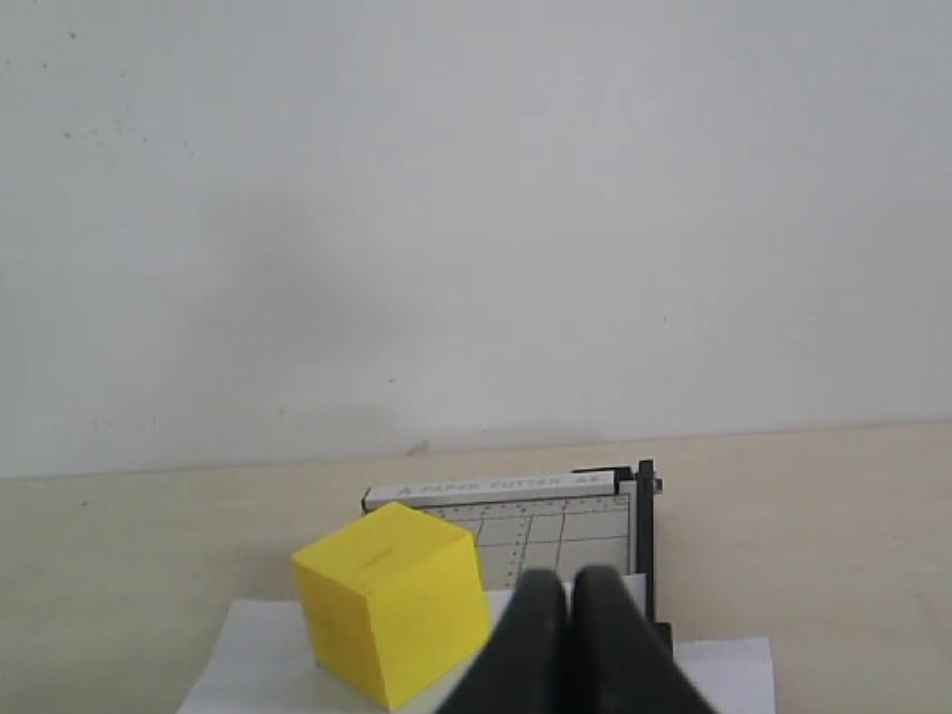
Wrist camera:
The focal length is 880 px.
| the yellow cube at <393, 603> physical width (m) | 0.090 |
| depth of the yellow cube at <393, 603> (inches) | 14.9 |
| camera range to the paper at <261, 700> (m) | 0.404 |
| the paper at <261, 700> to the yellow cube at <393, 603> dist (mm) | 85 |
